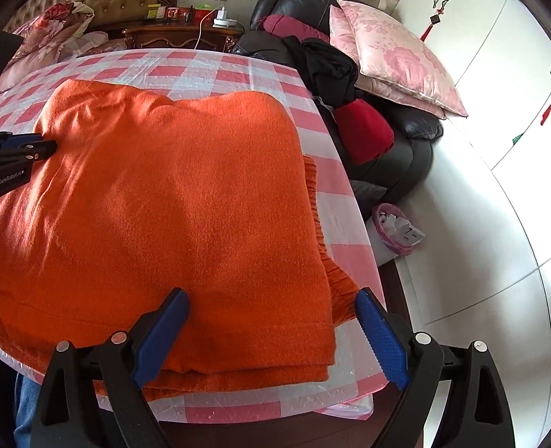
depth excess of point 340,206 over point 239,118: 0.050 m
depth excess of point 348,46 over point 279,337: 0.539 m
depth excess of point 348,329 over point 150,283: 0.045 m
point 442,87 camera distance: 0.576 m
est. distance point 340,206 to point 348,46: 0.814 m
